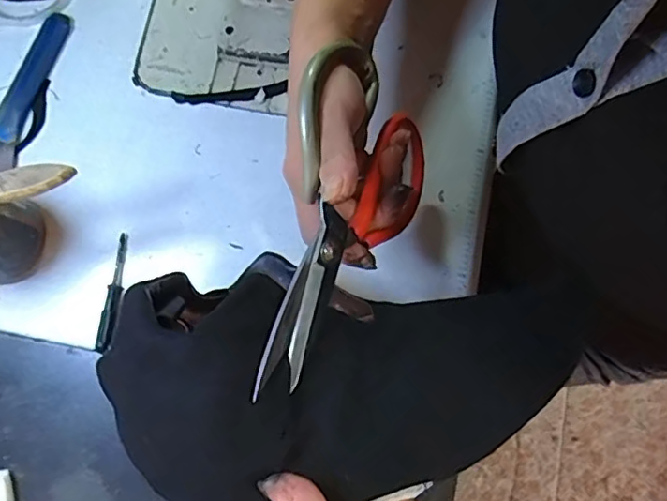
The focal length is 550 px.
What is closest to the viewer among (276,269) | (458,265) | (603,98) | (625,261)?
(603,98)

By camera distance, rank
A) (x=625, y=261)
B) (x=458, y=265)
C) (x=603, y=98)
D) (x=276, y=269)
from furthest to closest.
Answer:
(x=458, y=265) > (x=276, y=269) > (x=625, y=261) > (x=603, y=98)

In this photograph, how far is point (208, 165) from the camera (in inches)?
16.39

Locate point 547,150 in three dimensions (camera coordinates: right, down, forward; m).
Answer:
(0.107, -0.050, 0.274)

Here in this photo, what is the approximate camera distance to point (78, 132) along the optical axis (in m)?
0.42

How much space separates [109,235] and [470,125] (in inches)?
11.20

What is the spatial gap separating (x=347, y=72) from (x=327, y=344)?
0.489 ft

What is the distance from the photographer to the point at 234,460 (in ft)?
0.84

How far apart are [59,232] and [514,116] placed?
1.055ft

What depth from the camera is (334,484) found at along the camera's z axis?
0.26 metres

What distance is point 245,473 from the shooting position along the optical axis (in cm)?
25.8

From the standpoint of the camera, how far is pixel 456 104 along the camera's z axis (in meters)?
0.43

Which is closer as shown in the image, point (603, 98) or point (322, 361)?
point (603, 98)

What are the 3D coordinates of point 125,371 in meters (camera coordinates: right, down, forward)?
(-0.103, 0.060, 0.273)

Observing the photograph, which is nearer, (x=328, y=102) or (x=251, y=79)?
(x=328, y=102)

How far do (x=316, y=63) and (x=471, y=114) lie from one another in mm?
179

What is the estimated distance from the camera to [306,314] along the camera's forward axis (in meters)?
0.28

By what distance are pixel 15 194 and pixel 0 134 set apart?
0.14 m

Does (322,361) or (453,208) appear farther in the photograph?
(453,208)

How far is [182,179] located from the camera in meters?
0.41

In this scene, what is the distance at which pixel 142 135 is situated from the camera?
0.42m

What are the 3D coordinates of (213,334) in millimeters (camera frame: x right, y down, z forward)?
(-57, 40, 261)

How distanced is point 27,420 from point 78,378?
41 mm
